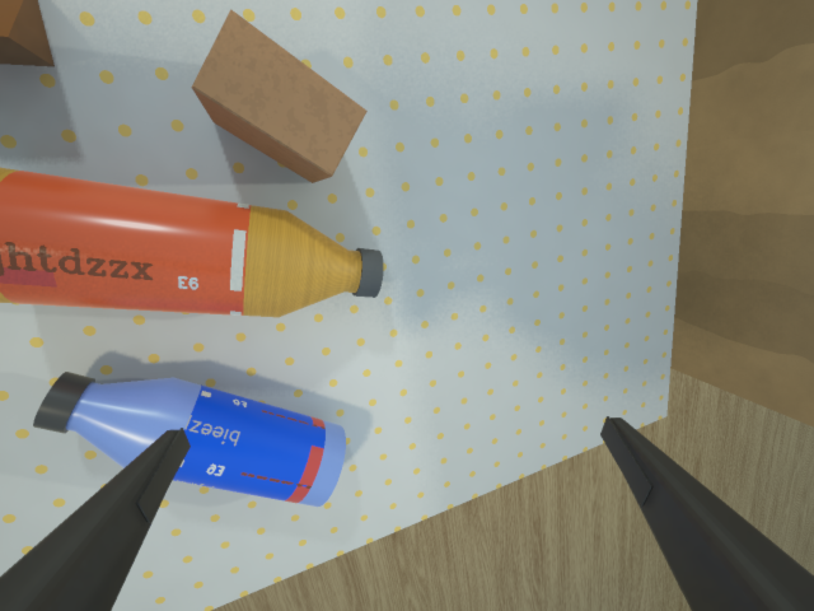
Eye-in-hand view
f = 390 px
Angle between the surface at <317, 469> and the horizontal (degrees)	22 degrees
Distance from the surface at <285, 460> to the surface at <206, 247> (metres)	0.13 m
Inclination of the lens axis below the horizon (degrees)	65 degrees
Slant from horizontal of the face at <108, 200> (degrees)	51 degrees
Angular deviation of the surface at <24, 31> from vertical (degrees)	0 degrees
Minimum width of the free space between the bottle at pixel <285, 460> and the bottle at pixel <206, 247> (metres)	0.04 m
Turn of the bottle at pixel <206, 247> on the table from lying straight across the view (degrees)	9 degrees
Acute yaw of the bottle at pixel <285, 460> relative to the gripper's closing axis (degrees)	29 degrees
